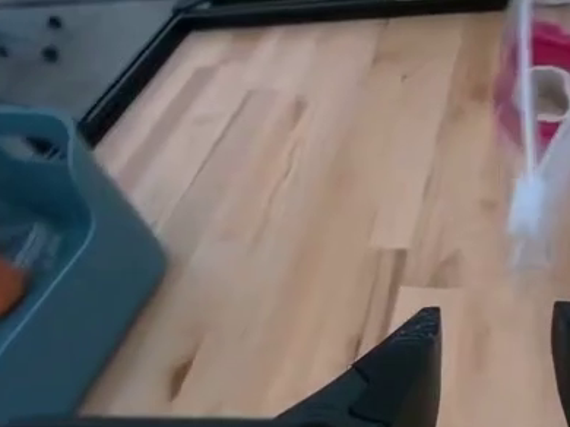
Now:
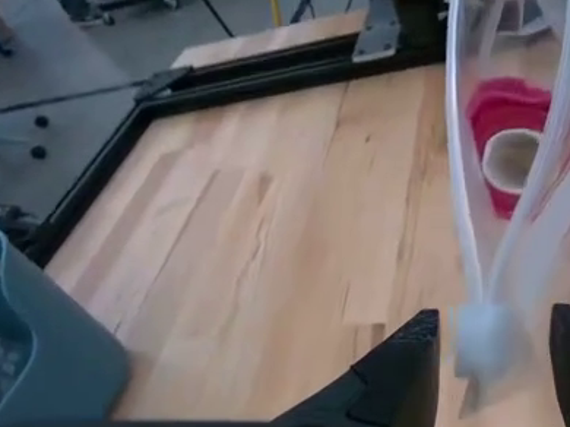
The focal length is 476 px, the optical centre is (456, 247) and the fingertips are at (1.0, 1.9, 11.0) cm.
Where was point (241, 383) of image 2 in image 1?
[269, 292]
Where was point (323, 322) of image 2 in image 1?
[350, 243]
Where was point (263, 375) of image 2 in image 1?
[290, 286]
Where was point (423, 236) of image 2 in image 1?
[449, 175]
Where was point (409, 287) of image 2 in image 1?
[433, 221]
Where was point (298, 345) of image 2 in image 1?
[325, 262]
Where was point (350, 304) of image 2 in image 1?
[376, 230]
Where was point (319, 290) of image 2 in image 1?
[347, 214]
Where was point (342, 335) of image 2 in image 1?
[367, 257]
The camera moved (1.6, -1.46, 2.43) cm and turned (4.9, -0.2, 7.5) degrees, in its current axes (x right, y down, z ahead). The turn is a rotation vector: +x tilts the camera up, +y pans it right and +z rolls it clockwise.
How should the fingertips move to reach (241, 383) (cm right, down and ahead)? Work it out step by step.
In image 1: (269, 292)
Lens distortion: small
Corrected for the turn = (269, 292) rotated by (-4.9, 0.2, -7.5) degrees = (279, 358)
Disparity in x = 279 - 241 = 38 px
Pixels from centre = 279 - 456 = -177 px
Depth = (focal length × move right - pixels from centre × move ahead) / disparity = (476 × 1.6 - (-177) × 2.43) / 38 = (761.6 - (-430.11)) / 38 = 1191.71 / 38 = 31.4 cm
Right of the camera ≈ -14.3 cm
Down from the camera ≈ 9.1 cm
Offset = (right, down, depth) - fingertips = (-14.3, 9.1, 31.4) - (1.0, 1.9, 11.0) = (-15.3, 7.2, 20.4) cm
Would closing now pinch that exact spot? no
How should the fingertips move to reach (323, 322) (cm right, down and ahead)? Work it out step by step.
In image 1: (350, 243)
Lens distortion: small
Corrected for the turn = (350, 243) rotated by (-4.9, 0.2, -7.5) degrees = (354, 297)
Disparity in x = 354 - 323 = 31 px
Pixels from centre = 354 - 456 = -102 px
Depth = (focal length × move right - pixels from centre × move ahead) / disparity = (476 × 1.6 - (-102) × 2.43) / 31 = (761.6 - (-247.86)) / 31 = 1009.46 / 31 = 32.6 cm
Right of the camera = (x - centre x) × depth / focal length = (323 - 456) × 32.6 / 476 = -9.1 cm
Down from the camera = (y - centre y) × depth / focal length = (322 - 247) × 32.6 / 476 = 5.1 cm
Offset = (right, down, depth) - fingertips = (-9.1, 5.1, 32.6) - (1.0, 1.9, 11.0) = (-10.1, 3.2, 21.6) cm
Would closing now pinch that exact spot? no
